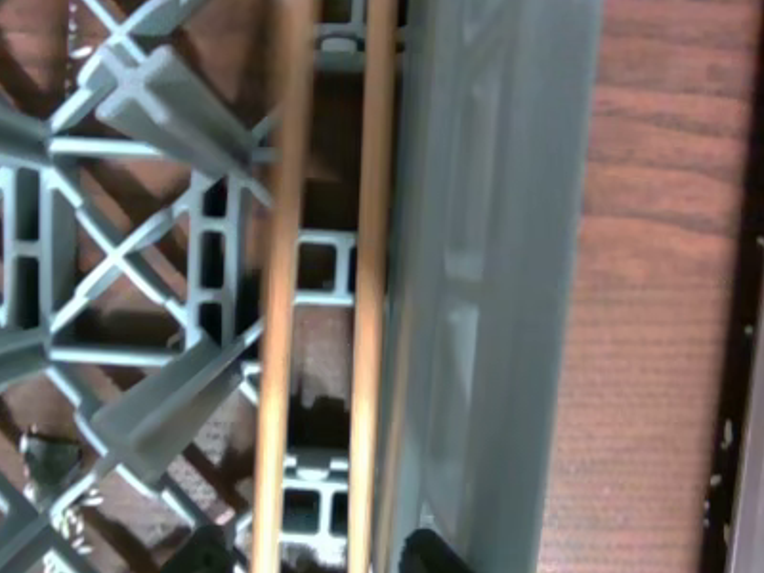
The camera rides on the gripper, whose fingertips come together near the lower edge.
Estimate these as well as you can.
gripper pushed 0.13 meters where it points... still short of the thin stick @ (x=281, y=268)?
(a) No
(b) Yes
a
